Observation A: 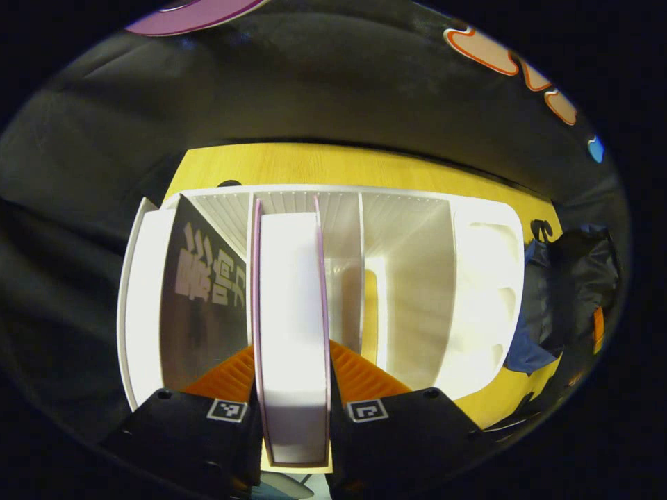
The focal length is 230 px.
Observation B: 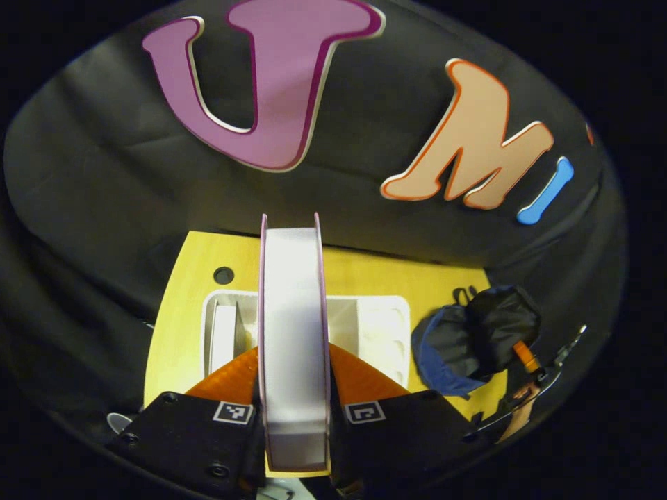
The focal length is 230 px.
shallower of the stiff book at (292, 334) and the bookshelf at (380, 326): stiff book
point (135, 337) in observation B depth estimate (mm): 469
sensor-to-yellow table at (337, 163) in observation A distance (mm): 382
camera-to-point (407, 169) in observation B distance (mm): 311
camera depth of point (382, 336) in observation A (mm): 292
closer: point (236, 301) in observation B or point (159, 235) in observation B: point (236, 301) in observation B
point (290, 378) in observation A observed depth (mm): 86
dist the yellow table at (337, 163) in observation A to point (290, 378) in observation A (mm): 387
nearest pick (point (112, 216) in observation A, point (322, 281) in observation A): point (322, 281) in observation A
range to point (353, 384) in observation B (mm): 88
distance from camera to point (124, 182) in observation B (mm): 262
